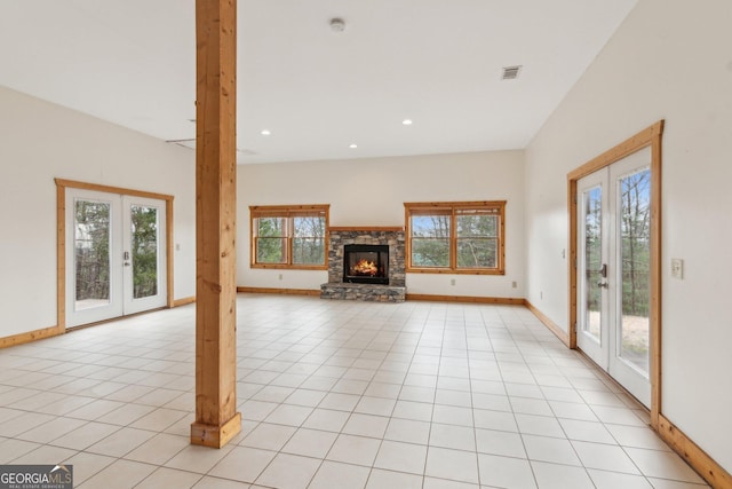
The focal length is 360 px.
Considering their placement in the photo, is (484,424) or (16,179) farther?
(16,179)

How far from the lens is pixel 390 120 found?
17.6 feet

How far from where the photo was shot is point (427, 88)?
4230 mm

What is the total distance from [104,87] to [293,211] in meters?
4.42

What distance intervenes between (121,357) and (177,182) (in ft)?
12.7

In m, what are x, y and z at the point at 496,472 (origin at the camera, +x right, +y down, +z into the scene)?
(0.73, 1.27, 2.02)

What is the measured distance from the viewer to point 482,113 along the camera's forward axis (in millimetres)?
5039

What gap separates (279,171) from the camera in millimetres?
8305

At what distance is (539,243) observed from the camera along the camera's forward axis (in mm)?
5820

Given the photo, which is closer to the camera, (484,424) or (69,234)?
(484,424)

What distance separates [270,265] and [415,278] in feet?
11.1

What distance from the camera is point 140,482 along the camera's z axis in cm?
193

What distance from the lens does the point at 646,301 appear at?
271cm

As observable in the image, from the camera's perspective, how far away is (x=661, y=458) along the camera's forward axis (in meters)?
2.15

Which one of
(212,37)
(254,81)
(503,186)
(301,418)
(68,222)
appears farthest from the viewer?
(503,186)

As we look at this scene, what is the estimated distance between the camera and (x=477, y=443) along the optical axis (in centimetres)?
229

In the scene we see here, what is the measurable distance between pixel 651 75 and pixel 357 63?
96.4 inches

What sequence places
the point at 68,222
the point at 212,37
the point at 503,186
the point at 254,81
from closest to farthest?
the point at 212,37
the point at 254,81
the point at 68,222
the point at 503,186

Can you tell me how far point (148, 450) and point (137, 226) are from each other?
489cm

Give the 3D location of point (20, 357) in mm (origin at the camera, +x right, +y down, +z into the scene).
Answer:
(-3716, 1216, 3887)

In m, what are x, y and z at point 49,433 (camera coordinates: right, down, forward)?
(-2.11, 1.26, 2.41)

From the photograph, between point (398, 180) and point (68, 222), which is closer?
point (68, 222)

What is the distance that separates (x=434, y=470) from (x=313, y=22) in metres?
3.35
